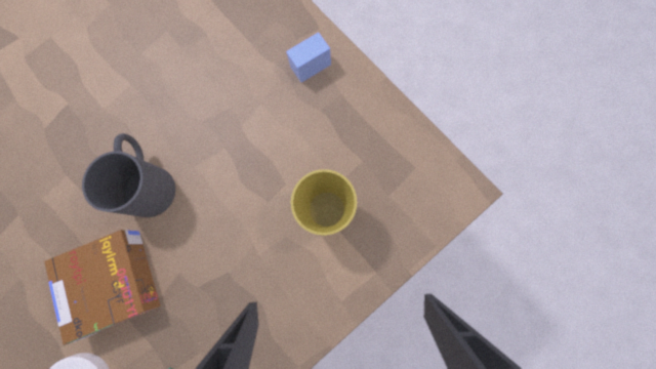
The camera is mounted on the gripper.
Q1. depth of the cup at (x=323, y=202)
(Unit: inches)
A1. 18.6in

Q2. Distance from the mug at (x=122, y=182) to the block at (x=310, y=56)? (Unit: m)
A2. 0.335m

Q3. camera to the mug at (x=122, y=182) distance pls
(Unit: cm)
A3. 47.9cm

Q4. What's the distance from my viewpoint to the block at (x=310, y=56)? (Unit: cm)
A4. 47.3cm

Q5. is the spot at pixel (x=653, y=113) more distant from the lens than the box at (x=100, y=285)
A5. yes

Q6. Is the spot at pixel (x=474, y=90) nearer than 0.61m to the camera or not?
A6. no

